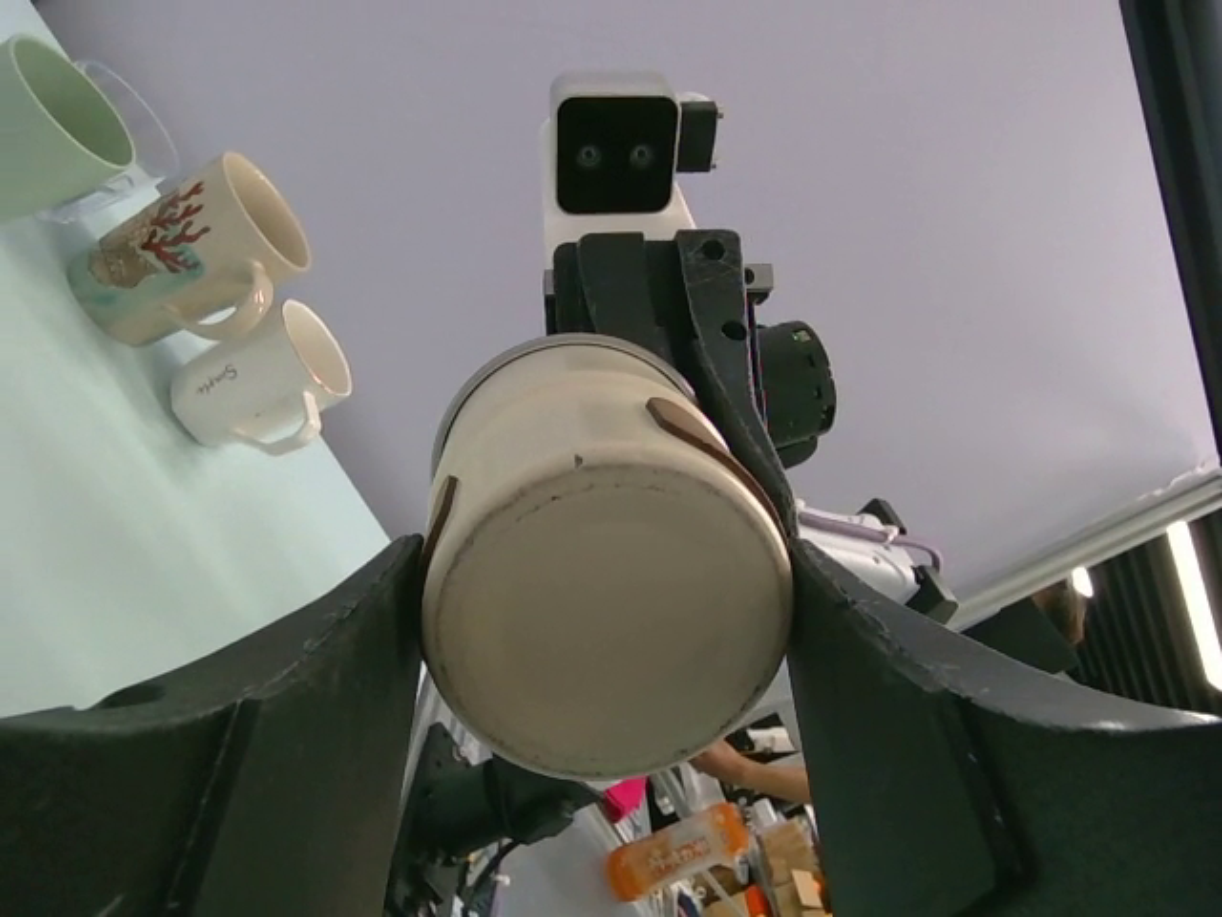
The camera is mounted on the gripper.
How long does the white mug @ column 264, row 383 measure from end to end (inches)? -> 5.0 inches.
How long is the beige cup @ column 210, row 249, as best you can tell (inches)? -> 6.3 inches.
Find the distance between the beige cup @ column 210, row 249 and the white mug @ column 264, row 383. I need it in inches. -> 3.8 inches.
